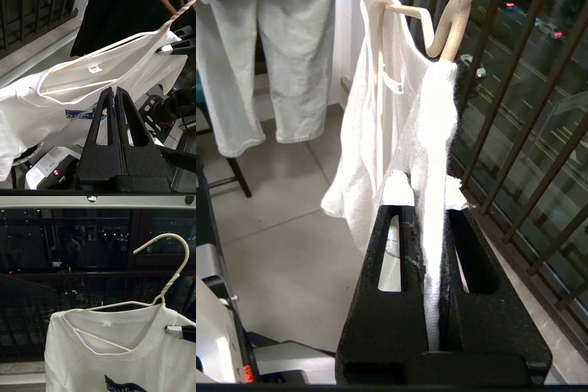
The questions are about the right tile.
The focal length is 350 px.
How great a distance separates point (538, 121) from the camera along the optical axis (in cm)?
91.6

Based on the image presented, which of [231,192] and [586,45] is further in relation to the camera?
[231,192]

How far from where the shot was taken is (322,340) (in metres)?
1.190

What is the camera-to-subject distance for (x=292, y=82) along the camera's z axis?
1.060m

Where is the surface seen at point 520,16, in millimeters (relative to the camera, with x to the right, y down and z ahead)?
(313, -440, 854)

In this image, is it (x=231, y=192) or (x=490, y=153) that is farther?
(x=231, y=192)

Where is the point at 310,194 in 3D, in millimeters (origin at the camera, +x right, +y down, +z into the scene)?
(-372, -8, 1591)

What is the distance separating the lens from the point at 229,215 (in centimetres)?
146.5

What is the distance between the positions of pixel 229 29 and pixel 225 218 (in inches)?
33.18

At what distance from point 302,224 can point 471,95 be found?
854 mm

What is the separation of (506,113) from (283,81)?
66.6 cm

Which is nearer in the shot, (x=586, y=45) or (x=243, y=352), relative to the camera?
(x=243, y=352)

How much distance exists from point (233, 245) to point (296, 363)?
0.609m

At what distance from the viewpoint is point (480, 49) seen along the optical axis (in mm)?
1005

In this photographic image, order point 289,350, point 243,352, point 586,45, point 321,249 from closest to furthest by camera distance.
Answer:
1. point 243,352
2. point 586,45
3. point 289,350
4. point 321,249

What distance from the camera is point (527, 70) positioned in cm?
89.3

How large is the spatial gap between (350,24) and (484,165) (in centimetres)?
86.1

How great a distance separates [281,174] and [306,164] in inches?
5.09

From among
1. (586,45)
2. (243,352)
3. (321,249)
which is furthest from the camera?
(321,249)

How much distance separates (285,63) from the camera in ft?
3.303

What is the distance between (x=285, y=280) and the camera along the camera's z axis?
1.311m

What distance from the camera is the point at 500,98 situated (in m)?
0.996

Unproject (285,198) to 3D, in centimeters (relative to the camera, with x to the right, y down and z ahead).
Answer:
(-47.3, 1.2, 155.7)
